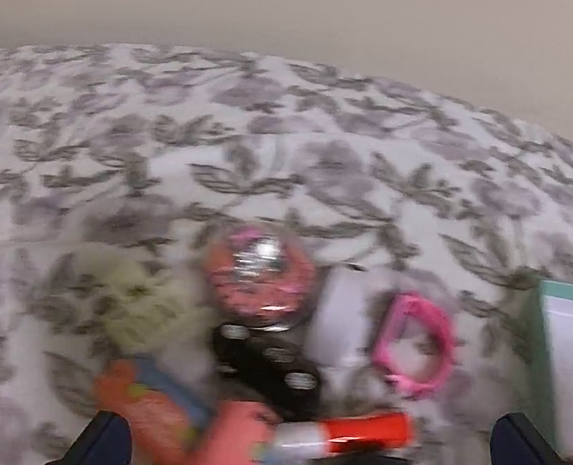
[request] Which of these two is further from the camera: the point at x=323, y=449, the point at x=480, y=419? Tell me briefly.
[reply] The point at x=480, y=419, it's more distant.
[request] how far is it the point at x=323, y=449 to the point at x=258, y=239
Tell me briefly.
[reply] About 5.3 inches, straight-line.
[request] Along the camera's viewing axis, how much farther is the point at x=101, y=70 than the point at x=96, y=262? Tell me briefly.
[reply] The gap is 7.4 inches.
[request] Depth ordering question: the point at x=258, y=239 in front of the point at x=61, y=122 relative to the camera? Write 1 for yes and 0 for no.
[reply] 1
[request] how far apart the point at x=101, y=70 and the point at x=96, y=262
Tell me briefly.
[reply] Best guess: 12.1 inches.
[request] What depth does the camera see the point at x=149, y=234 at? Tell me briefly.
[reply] Its depth is about 12.0 inches.
